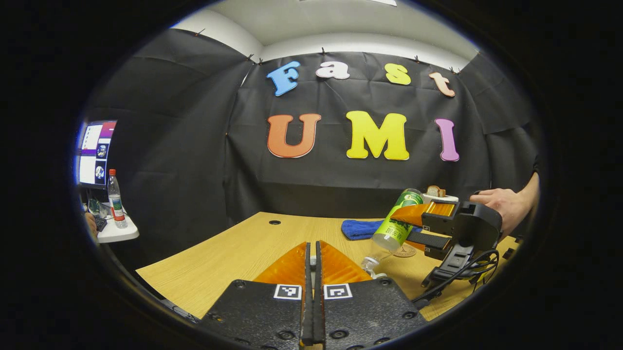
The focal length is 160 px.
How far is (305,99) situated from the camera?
85.1 centimetres

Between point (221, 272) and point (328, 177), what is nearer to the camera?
point (221, 272)

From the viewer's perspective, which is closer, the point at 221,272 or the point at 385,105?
the point at 221,272

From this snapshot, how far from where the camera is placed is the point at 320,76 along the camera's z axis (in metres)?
0.837

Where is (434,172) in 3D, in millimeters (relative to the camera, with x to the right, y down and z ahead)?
(665, -35, 646)

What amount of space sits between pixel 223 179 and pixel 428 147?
1.201m

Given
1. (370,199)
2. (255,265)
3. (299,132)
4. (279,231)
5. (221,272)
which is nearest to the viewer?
(221,272)

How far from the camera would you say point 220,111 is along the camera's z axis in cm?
78.7

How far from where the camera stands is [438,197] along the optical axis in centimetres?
51.2

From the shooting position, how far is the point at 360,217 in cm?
72.9

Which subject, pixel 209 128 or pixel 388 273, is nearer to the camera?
pixel 388 273

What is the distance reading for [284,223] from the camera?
0.654 meters

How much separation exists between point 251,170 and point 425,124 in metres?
1.054

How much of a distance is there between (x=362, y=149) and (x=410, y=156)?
26.3 centimetres

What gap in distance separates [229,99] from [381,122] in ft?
3.262

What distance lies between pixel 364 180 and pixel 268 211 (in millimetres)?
552

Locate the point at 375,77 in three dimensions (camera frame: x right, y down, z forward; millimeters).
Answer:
(424, -762, 759)

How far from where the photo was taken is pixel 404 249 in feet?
1.196

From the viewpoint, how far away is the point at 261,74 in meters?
0.904

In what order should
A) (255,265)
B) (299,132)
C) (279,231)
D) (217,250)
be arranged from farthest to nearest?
(299,132) → (279,231) → (217,250) → (255,265)

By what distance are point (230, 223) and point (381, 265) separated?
2.819ft

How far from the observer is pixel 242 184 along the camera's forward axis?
33.60 inches

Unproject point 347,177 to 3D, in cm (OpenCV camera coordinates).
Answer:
(17.9, -0.5, 74.5)
